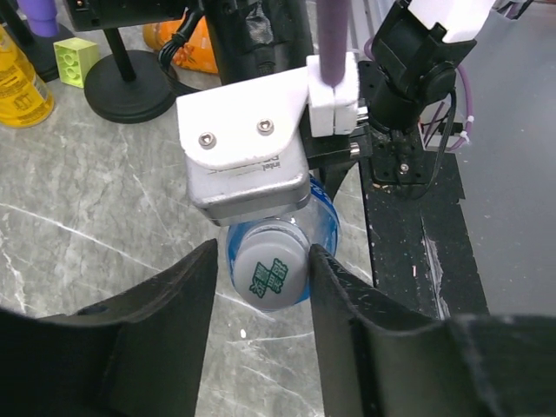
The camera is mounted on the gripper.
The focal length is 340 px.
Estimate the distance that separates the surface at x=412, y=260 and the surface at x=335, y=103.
314mm

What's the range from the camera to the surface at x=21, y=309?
315mm

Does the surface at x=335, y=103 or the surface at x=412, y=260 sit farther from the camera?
the surface at x=412, y=260

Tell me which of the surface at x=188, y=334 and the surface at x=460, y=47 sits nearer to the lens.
the surface at x=188, y=334

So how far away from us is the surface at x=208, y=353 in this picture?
313mm

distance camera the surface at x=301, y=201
123mm

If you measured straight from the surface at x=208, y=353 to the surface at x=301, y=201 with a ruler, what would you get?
244mm

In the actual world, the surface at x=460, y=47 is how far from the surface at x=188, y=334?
345mm

